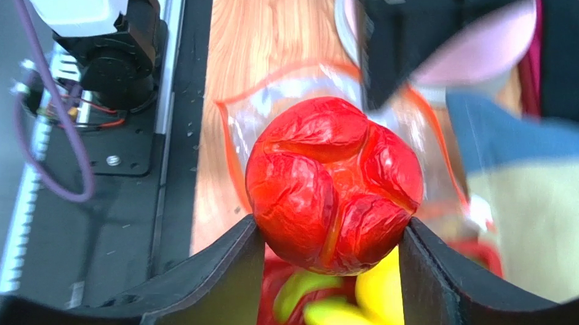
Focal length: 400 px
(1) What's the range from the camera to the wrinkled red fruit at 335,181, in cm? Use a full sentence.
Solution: The depth of the wrinkled red fruit at 335,181 is 12.9 cm.
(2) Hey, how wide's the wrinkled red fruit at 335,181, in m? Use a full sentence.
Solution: The width of the wrinkled red fruit at 335,181 is 0.059 m.
